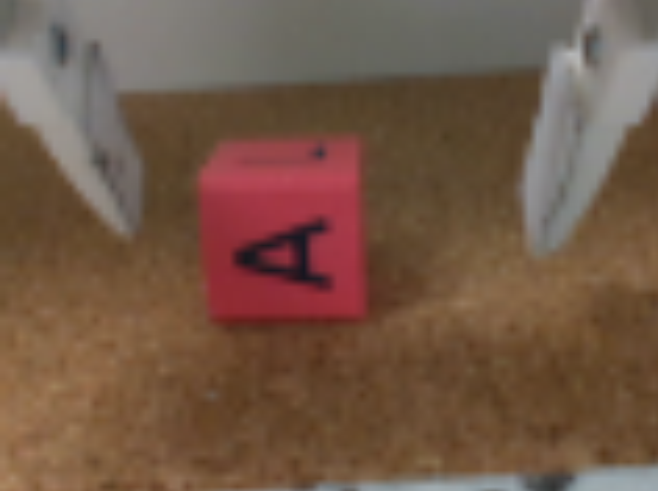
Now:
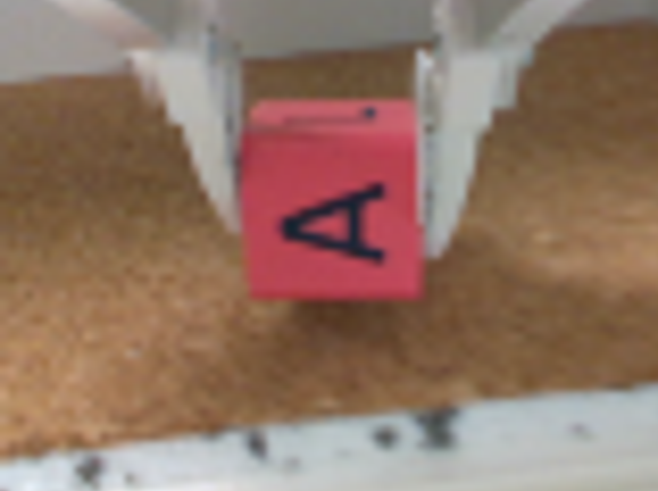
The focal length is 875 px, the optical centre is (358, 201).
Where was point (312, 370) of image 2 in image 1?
[407, 421]
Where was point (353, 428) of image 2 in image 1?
[456, 490]
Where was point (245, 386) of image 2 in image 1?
[336, 437]
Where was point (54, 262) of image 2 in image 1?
[119, 288]
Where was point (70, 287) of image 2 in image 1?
[138, 316]
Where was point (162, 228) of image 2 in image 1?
hidden
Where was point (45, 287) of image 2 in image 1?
[112, 315]
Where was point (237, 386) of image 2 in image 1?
[327, 436]
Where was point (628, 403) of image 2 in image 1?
out of view
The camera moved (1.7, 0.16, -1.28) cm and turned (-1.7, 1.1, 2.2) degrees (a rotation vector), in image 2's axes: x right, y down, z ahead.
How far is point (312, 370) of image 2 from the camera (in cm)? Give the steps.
Match in image 1: (407, 421)
Lens distortion: small
With the camera's turn undone = (407, 421) rotated by (1.7, -1.1, -2.2) degrees = (398, 392)
Disparity in x = 398 - 312 = 86 px
Pixels from centre = 398 - 358 = 40 px
Depth = (focal length × move right - pixels from centre × move ahead) / disparity = (875 × 1.7 - 40 × (-1.28)) / 86 = (1487.5 - (-51.2)) / 86 = 1538.7 / 86 = 17.9 cm
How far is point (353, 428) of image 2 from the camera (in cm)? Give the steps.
Match in image 1: (456, 490)
Lens distortion: small
With the camera's turn undone = (456, 490) rotated by (1.7, -1.1, -2.2) degrees = (449, 457)
Disparity in x = 449 - 353 = 96 px
Pixels from centre = 449 - 358 = 91 px
Depth = (focal length × move right - pixels from centre × move ahead) / disparity = (875 × 1.7 - 91 × (-1.28)) / 96 = (1487.5 - (-116.48)) / 96 = 1603.98 / 96 = 16.7 cm
